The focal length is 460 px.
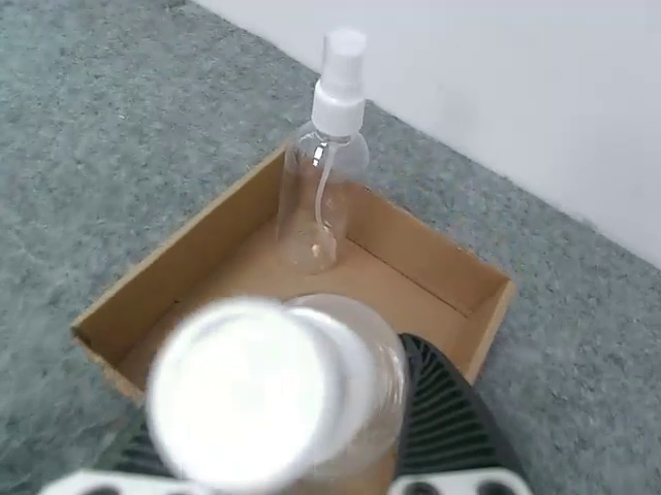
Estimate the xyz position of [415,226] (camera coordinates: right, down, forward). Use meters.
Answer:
(0.043, -0.013, 0.267)

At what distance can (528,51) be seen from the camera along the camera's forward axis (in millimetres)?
310

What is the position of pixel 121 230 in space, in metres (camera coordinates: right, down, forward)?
(-0.133, -0.011, 0.284)

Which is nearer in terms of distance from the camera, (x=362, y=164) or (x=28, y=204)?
(x=362, y=164)

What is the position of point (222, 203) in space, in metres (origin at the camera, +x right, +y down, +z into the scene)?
(-0.062, -0.023, 0.243)

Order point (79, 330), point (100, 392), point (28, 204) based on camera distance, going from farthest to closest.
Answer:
point (28, 204)
point (100, 392)
point (79, 330)

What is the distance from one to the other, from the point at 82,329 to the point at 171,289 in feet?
0.178

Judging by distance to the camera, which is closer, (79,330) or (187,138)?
(79,330)

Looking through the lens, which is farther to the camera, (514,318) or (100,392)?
(514,318)

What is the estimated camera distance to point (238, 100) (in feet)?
1.208

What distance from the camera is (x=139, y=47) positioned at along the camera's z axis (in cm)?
38.0

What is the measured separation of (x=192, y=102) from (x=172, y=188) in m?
0.086

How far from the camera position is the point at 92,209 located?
0.946 feet

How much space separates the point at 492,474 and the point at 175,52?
40.0 centimetres

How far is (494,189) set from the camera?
1.215 feet

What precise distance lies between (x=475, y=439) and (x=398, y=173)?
0.942 feet

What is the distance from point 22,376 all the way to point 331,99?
7.90 inches

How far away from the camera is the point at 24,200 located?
28.3 centimetres

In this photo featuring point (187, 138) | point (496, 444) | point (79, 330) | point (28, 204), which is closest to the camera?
point (496, 444)

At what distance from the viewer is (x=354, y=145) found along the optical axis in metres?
0.220

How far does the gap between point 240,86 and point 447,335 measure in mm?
253

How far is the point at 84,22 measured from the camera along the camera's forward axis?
1.260ft

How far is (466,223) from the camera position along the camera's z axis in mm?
344
